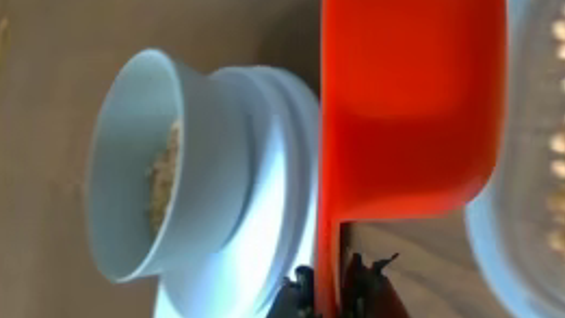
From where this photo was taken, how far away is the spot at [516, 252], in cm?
18.9
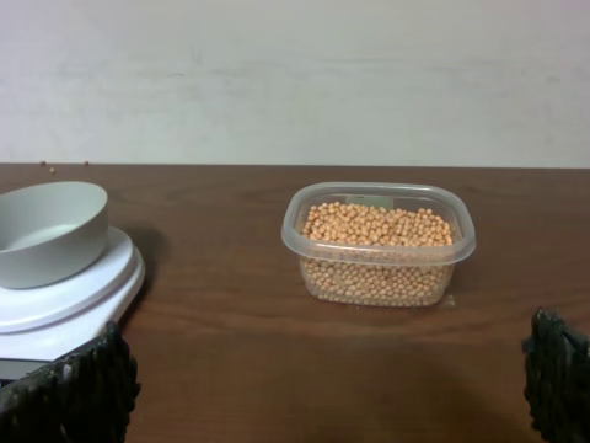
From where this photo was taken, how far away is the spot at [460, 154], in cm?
58.7
